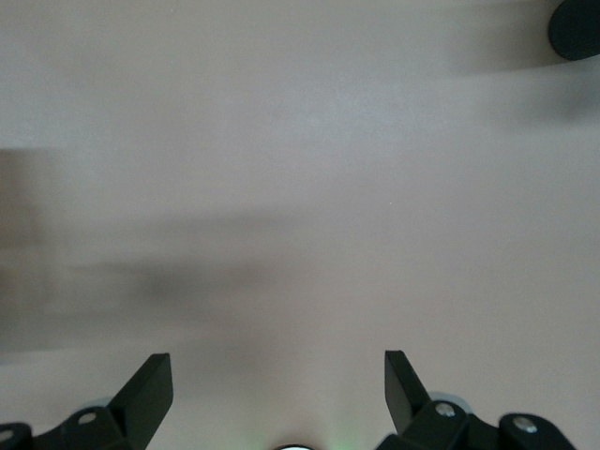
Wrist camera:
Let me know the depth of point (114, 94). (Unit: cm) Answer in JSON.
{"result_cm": 56.6}
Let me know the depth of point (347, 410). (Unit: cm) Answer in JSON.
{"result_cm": 67.5}
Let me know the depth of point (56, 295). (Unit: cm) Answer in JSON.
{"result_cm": 62.6}
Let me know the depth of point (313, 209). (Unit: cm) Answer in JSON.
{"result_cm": 60.4}
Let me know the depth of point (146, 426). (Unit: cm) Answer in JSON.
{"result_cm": 13.4}
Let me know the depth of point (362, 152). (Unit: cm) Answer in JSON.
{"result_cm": 58.8}
